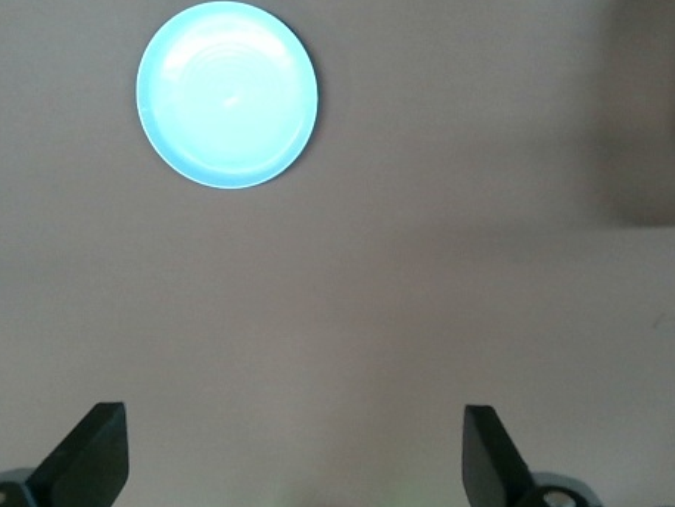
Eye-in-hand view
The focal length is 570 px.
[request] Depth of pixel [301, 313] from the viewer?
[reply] 64.8 centimeters.
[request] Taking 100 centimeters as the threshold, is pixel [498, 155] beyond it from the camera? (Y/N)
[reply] N.
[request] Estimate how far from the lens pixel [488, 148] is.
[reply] 58.5 centimeters.
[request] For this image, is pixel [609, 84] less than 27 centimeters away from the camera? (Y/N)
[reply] N.
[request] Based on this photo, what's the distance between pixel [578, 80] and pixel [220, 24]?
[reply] 36.0 centimeters.
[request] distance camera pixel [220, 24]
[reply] 55.1 centimeters.
